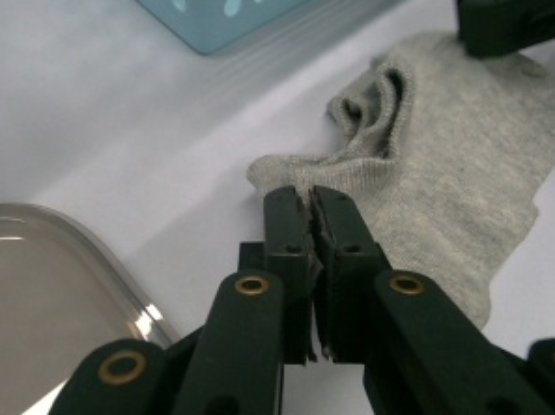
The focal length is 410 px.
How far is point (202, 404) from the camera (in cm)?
4.6
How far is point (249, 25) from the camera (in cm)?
16.9
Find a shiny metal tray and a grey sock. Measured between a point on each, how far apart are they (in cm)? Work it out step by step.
Shiny metal tray: pixel (0, 292), depth: about 11.1 cm
Grey sock: pixel (449, 118), depth: about 15.8 cm
Gap in the image plane: about 15.6 cm
Depth gap = 15.8 - 11.1 = 4.7 cm
Straight-line distance = sqrt(gap in the image plane^2 + depth gap^2) = sqrt(15.6^2 + 4.7^2) = 16.3 cm
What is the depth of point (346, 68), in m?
0.175
